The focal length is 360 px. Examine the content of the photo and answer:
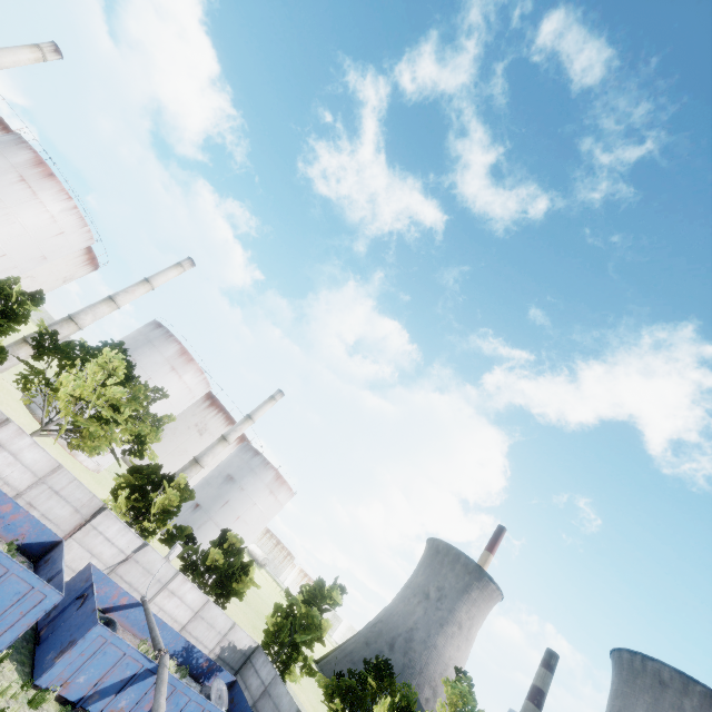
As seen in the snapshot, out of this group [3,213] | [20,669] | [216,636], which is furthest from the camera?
[3,213]

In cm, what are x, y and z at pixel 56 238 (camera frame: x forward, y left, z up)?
(4125, 3474, 1360)

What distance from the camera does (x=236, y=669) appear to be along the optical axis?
2370 centimetres

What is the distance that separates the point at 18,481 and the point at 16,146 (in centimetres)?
4081

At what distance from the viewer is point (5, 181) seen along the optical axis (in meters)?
36.6

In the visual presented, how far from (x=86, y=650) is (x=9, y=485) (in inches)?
339

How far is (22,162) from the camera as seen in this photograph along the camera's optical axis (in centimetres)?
3759

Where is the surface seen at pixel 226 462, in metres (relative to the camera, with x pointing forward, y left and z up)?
(59.38, 21.62, -17.72)

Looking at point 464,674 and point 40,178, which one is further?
point 40,178

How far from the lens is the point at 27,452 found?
54.6 ft

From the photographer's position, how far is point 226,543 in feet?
88.2

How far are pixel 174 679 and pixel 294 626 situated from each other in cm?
1404

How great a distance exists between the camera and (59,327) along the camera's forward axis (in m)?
41.1

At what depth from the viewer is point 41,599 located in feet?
38.8

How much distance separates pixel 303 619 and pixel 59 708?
1808 centimetres

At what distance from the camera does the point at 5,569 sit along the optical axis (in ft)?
36.8

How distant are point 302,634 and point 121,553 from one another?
48.9 feet

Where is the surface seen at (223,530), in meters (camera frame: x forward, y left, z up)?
(28.28, 10.56, -13.83)

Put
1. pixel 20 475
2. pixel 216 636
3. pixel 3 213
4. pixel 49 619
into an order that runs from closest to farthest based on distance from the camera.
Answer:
pixel 49 619 → pixel 20 475 → pixel 216 636 → pixel 3 213

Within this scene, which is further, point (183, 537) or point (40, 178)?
point (40, 178)

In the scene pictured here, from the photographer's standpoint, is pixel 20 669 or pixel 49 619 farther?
pixel 49 619

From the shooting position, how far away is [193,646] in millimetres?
19062

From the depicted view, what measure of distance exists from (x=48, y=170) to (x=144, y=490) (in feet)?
129
